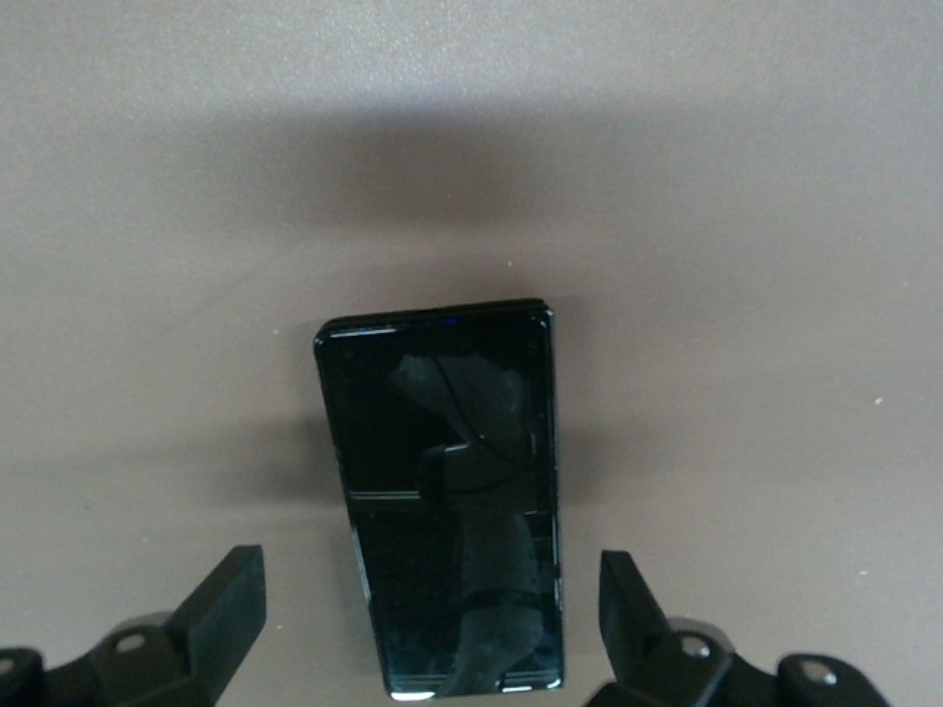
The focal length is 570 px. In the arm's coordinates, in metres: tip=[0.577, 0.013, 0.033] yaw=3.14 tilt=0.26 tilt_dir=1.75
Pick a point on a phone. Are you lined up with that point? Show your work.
Phone: at (439, 398)
Where the gripper would land: (437, 504)
Gap right in the image ~ 0.002 m
Gap up in the image ~ 0.040 m
Image right, in the arm's axes = (cos(yaw), sin(yaw)) = (cos(3.14), sin(3.14)) = (-1.000, 0.002)
Image up, in the arm's axes = (-sin(yaw), cos(yaw)) = (-0.002, -1.000)
Move = gap right * image right + gap up * image up = 0.002 * (-1.000, 0.002) + 0.040 * (-0.002, -1.000) = (-0.002, -0.040) m
New position = tip + move = (0.577, 0.013) + (-0.002, -0.040) = (0.575, -0.027) m
Length of the move = sqrt((-0.002)**2 + (-0.040)**2) = 0.040 m
Lined up (within 0.02 m)? 0.040 >= 0.02, so no
